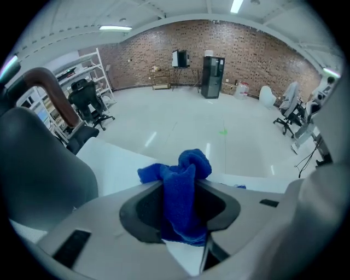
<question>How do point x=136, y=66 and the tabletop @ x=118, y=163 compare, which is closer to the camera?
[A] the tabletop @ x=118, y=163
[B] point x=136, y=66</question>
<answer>A</answer>
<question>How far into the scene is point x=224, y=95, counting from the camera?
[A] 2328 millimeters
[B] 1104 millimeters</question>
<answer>A</answer>
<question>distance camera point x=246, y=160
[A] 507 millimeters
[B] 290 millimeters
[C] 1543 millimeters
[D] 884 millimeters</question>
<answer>D</answer>
